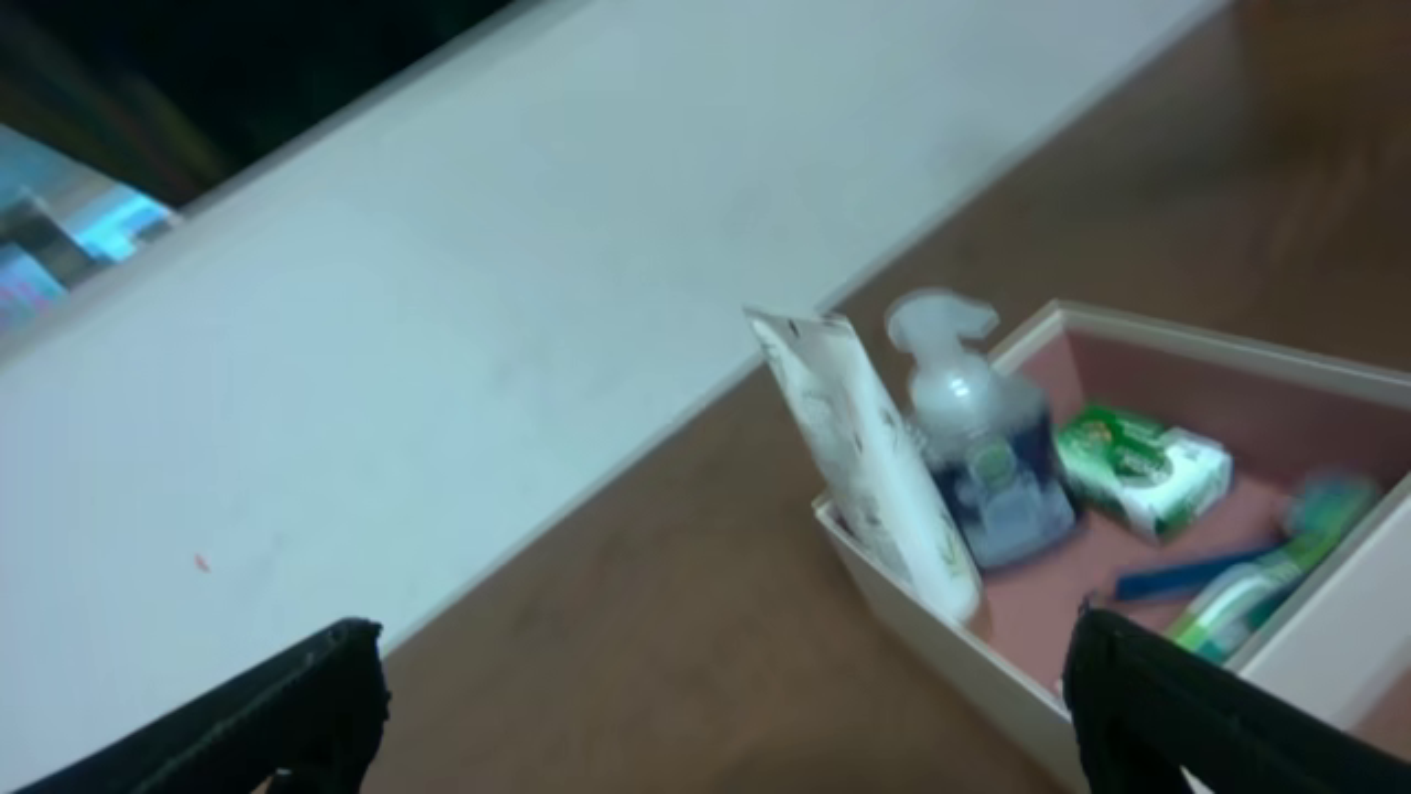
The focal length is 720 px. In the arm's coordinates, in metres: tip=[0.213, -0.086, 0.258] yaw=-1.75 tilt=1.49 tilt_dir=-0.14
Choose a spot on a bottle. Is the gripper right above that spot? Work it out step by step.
Bottle: at (982, 409)
Where the gripper would land: below the picture
Error right in the picture ≈ 0.068 m
Error up in the picture ≈ 0.230 m
Picture right, in the arm's axes = (cos(yaw), sin(yaw)) = (cos(-1.75), sin(-1.75)) = (-0.178, -0.984)
Picture up, in the arm's axes = (-sin(yaw), cos(yaw)) = (0.984, -0.178)
Move = error right × picture right + error up × picture up = 0.068 × (-0.178, -0.984) + 0.230 × (0.984, -0.178) = (0.214, -0.108) m
New position = tip + move = (0.213, -0.086) + (0.214, -0.108) = (0.427, -0.194) m
Distance to move = √(0.214² + (-0.108)²) = 0.240 m
Lined up (within 0.02 m)? 0.240 ≥ 0.02, so no
